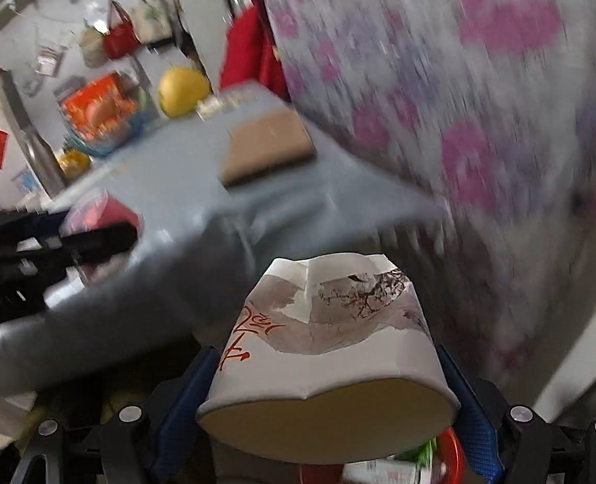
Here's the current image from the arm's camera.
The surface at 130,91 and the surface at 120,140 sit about 77 inches from each other.
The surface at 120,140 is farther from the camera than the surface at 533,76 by 21 inches.
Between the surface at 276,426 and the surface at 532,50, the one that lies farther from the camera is the surface at 532,50.
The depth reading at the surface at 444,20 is 8 inches.
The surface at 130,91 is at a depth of 83 inches.
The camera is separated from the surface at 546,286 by 8 inches.
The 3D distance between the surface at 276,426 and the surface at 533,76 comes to 9 inches.
